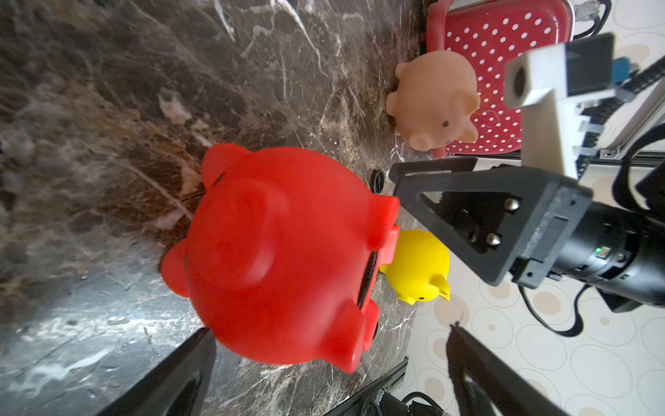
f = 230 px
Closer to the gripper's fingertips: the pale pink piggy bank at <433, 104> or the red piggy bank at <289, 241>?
the red piggy bank

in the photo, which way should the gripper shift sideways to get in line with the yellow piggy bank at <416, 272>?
right

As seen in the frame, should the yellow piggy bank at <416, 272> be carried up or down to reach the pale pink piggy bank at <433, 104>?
up

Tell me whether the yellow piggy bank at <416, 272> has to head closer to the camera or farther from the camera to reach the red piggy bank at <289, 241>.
closer

